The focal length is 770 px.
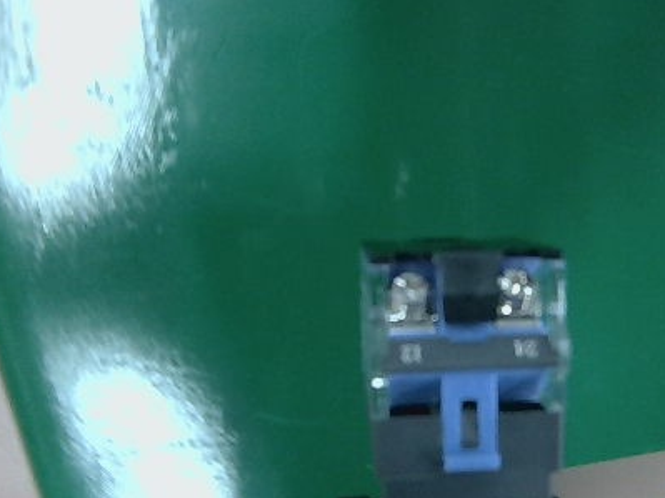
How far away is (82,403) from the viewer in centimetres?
19.7

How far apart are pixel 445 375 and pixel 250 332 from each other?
92 millimetres

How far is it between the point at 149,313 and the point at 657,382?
138 mm

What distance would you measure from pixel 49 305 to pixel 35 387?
2.3 centimetres

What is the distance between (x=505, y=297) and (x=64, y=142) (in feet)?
0.35

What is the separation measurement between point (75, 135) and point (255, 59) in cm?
4.3

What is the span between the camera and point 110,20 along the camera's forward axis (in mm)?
168

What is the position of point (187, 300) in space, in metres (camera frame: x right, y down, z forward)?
(-0.035, 0.013, 0.191)

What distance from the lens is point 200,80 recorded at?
17.4 centimetres

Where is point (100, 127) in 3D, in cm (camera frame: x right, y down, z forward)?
(-5.1, -2.7, 17.5)

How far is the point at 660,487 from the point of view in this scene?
31.8 cm

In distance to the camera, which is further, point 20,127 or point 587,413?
point 587,413

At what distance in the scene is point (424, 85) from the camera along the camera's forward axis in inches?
7.02

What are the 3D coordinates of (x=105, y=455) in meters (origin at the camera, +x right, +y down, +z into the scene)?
(-0.058, 0.053, 0.203)

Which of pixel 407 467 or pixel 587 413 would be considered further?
pixel 587 413

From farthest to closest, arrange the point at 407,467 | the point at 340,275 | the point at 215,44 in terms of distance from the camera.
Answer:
the point at 340,275 > the point at 215,44 > the point at 407,467

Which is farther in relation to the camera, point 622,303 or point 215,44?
point 622,303

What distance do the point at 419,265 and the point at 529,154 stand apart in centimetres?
8.1

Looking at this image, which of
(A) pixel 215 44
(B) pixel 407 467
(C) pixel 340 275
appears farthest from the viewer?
(C) pixel 340 275

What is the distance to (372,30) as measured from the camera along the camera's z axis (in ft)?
0.57

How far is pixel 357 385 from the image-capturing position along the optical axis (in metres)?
0.20

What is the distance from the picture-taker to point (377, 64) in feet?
0.58

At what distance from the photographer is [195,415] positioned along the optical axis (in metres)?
0.20
